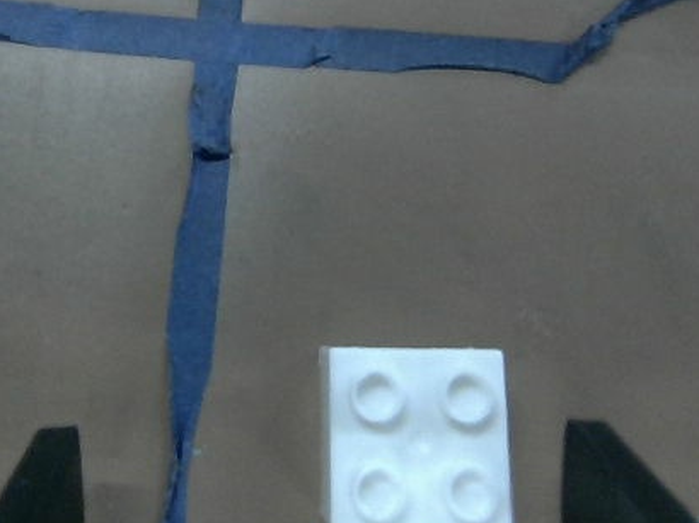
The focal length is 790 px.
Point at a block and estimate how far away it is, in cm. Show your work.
Pixel: (416, 438)
Endpoints: (324, 442), (507, 442)
Span in pixels = 507 − 324 = 183 px
Actual span ≈ 3.3 cm
Distance from the camera = focal length × actual span ÷ span in pixels = 790 × 3.3 ÷ 183 = 14.2 cm
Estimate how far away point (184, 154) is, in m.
0.175
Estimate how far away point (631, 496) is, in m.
0.119
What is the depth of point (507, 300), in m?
0.167
